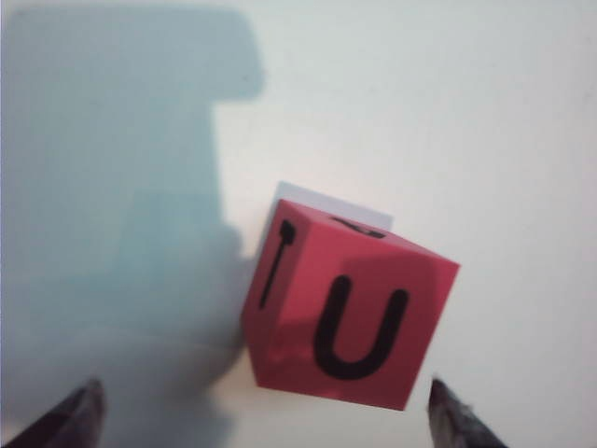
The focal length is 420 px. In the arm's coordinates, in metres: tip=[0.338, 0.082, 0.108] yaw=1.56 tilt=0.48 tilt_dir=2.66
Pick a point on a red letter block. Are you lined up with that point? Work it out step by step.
Red letter block: at (345, 302)
Where the gripper would land: (246, 315)
Offset right in the image ≈ 0.027 m
Offset up in the image ≈ 0.009 m
Image right, in the arm's axes = (cos(yaw), sin(yaw)) = (cos(1.56), sin(1.56)) = (0.011, 1.000)
Image up, in the arm's axes = (-sin(yaw), cos(yaw)) = (-1.000, 0.011)
Move = offset right × image right + offset up × image up = 0.027 × (0.011, 1.000) + 0.009 × (-1.000, 0.011) = (-0.009, 0.027) m
Target = tip + move = (0.338, 0.082) + (-0.009, 0.027) = (0.329, 0.109) m
Length of the move = √((-0.009)² + 0.027²) = 0.028 m
Lined up (within 0.02 m)? 0.028 ≥ 0.02, so no
